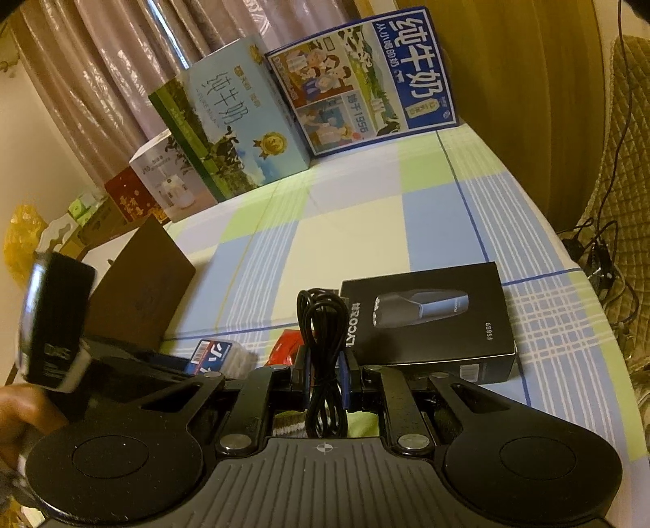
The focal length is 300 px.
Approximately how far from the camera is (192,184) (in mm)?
549

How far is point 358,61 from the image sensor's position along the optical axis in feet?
1.295

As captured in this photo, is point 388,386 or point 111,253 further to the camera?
point 111,253

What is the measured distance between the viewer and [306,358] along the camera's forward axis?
0.117 meters

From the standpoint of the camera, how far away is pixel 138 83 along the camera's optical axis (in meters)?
1.102

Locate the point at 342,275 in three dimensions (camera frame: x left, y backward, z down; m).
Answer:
(-0.019, -0.316, -0.005)

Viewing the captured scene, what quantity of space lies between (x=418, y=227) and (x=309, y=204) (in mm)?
180

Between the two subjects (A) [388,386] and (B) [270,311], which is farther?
(B) [270,311]

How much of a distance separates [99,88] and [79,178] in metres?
0.689

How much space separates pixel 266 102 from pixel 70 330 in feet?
1.468

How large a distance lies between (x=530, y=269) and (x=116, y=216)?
1.544 metres

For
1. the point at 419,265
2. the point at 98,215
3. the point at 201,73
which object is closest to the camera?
the point at 419,265

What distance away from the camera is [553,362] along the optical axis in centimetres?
17.2

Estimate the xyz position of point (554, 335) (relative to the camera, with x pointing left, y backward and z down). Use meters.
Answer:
(-0.178, -0.184, 0.042)

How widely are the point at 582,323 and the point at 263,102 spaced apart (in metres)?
0.513

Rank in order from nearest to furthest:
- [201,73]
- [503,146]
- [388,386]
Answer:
[388,386] < [201,73] < [503,146]

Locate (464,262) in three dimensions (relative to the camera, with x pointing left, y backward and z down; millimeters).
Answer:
(-133, -265, -17)

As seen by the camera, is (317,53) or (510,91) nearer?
(317,53)

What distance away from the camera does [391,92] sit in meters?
0.427

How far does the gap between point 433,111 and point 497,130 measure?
21.6cm

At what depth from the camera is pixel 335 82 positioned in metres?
0.429

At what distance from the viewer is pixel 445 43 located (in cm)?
41.2

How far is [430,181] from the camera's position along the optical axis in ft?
1.210
